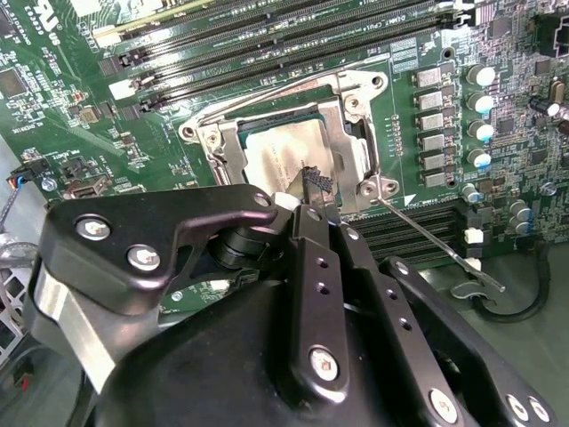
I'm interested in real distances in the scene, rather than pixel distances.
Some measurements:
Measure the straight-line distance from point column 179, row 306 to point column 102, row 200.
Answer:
around 17.5 centimetres
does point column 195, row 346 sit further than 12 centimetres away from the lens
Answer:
no
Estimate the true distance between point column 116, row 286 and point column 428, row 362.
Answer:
around 6.7 centimetres
